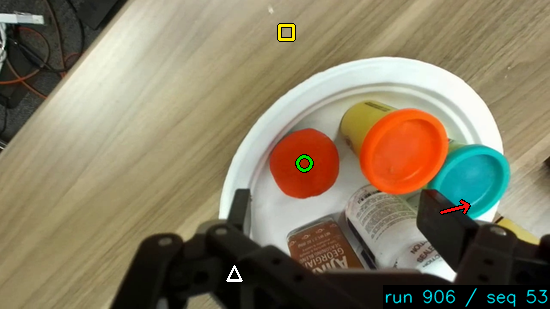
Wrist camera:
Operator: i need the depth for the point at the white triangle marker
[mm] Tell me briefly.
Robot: The depth is 98 mm.
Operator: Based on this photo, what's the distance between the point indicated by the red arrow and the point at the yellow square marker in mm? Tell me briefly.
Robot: Best guess: 161 mm.
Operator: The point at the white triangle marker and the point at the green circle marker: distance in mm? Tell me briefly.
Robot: Around 110 mm, point to point.
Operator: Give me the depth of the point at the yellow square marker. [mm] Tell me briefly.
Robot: Maybe 198 mm.
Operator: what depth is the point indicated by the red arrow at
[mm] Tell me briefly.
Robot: Close to 204 mm.
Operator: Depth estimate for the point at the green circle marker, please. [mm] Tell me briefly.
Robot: I'd say 199 mm.
